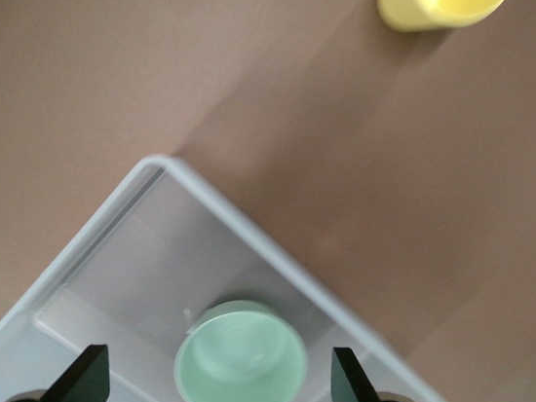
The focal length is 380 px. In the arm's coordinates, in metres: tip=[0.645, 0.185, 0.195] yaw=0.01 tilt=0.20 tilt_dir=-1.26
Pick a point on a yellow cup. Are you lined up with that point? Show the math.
Yellow cup: at (414, 1)
Going straight down, the gripper lands at: (221, 218)
Offset right in the image ≈ 0.146 m
Offset up in the image ≈ 0.174 m
Image right, in the arm's axes = (cos(yaw), sin(yaw)) = (cos(0.01), sin(0.01)) = (1.000, 0.010)
Image up, in the arm's axes = (-sin(yaw), cos(yaw)) = (-0.010, 1.000)
Move = offset right × image right + offset up × image up = 0.146 × (1.000, 0.010) + 0.174 × (-0.010, 1.000) = (0.144, 0.175) m
Goal = tip + move = (0.645, 0.185) + (0.144, 0.175) = (0.789, 0.360) m
Distance to move = √(0.144² + 0.175²) = 0.227 m
Lined up (within 0.02 m)? 0.227 ≥ 0.02, so no
